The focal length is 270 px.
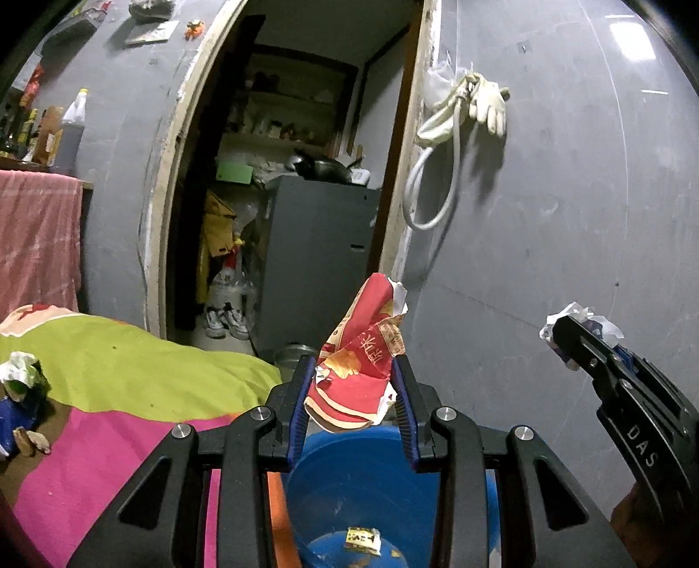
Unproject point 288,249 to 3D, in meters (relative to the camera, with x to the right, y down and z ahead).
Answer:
(-0.252, -0.185, 1.060)

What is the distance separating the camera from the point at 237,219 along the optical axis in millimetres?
1588

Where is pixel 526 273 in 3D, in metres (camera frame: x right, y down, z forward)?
(0.403, -0.048, 0.520)

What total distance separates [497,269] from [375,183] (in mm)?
946

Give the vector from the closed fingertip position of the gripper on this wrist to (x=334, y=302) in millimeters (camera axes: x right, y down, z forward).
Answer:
(-73, -2, 1078)

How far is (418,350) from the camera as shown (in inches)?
34.34

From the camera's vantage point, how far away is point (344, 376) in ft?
0.375

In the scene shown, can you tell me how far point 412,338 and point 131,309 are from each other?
0.908 metres

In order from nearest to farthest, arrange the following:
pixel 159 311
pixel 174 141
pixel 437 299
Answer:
pixel 174 141
pixel 159 311
pixel 437 299

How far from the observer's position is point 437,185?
0.780 metres

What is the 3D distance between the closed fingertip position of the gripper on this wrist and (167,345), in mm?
262

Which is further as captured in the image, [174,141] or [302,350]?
[302,350]

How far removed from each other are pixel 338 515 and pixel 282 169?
1.983 meters

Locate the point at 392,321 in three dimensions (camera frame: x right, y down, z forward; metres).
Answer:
(0.019, 0.012, 0.122)

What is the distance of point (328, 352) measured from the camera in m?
0.126

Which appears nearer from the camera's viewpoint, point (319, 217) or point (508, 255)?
point (508, 255)

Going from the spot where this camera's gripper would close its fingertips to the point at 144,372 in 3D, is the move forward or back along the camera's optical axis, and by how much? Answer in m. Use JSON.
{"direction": "forward", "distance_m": 0.074}

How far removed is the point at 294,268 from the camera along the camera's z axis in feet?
3.579

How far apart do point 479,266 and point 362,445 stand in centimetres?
54.2

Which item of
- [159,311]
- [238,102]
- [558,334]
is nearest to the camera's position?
[558,334]

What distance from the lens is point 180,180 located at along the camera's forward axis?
0.614 metres

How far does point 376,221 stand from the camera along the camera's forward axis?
913 millimetres

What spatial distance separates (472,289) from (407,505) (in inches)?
21.90

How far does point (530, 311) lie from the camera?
505mm

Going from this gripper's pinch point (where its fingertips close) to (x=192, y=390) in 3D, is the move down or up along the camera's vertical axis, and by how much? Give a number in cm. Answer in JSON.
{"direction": "down", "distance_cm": 5.1}

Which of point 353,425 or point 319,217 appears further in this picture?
point 319,217

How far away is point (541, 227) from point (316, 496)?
689mm
